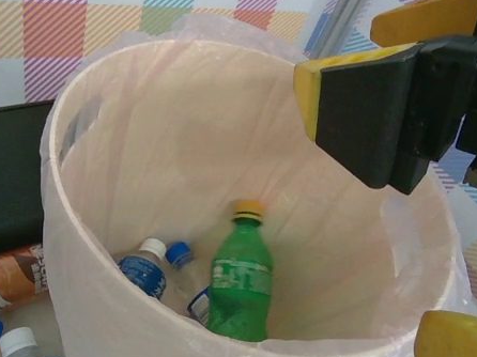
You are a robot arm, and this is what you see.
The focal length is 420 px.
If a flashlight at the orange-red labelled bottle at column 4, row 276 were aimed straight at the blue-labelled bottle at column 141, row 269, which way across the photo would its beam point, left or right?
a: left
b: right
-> b
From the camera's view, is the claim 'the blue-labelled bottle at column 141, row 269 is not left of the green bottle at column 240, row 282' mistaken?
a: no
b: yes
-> b
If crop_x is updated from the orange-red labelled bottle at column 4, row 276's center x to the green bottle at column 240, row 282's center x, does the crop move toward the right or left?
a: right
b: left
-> a
